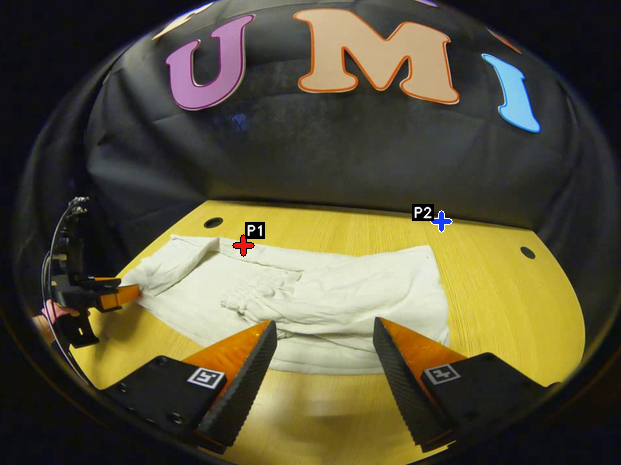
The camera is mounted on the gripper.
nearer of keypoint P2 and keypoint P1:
keypoint P1
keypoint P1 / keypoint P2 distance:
19.4 inches
